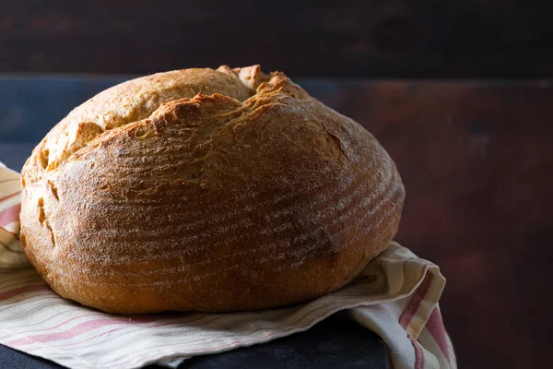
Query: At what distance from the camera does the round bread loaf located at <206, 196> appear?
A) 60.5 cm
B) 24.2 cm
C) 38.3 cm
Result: A)
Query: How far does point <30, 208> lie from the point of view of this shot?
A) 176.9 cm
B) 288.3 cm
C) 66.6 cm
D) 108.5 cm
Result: C)
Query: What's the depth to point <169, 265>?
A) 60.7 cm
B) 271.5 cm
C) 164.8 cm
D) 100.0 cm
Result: A)
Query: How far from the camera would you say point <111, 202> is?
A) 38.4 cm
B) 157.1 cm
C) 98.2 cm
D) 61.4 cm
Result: D)
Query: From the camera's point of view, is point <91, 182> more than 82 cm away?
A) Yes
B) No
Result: B)
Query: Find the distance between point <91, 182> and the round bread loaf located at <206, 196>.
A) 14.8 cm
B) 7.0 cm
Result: B)
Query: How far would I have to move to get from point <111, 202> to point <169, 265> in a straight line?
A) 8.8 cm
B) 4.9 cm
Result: B)
